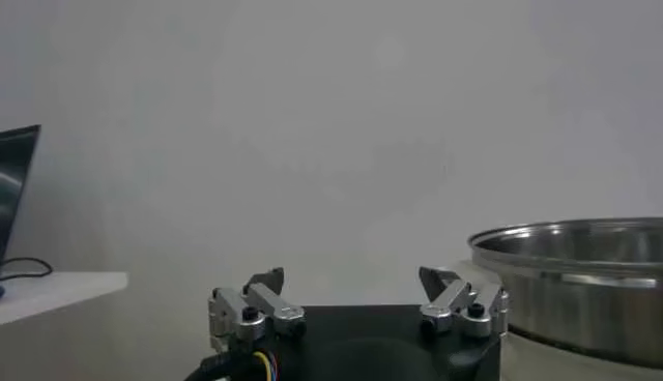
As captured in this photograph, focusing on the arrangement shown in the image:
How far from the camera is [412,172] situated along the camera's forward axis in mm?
667

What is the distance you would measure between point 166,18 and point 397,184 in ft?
1.906

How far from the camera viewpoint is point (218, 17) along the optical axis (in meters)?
0.686

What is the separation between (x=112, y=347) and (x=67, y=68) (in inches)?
23.06

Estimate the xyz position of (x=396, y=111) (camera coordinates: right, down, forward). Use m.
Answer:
(0.121, -0.162, 0.669)

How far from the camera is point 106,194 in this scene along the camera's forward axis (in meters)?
0.698

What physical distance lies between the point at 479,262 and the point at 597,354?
122 millimetres

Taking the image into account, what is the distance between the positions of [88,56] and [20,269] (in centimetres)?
44.2

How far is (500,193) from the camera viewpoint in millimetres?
661

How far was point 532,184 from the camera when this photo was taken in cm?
65.9

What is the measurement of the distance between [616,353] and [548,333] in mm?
44

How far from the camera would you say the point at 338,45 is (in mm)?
675

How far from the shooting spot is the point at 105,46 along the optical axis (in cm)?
69.9

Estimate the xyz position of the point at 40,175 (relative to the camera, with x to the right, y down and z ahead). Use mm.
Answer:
(-616, -38, 706)

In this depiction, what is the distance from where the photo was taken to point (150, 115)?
694 mm

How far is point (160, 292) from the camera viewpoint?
2.264 feet

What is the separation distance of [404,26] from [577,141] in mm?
405

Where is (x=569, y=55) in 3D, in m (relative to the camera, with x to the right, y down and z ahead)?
(0.455, -0.268, 0.653)
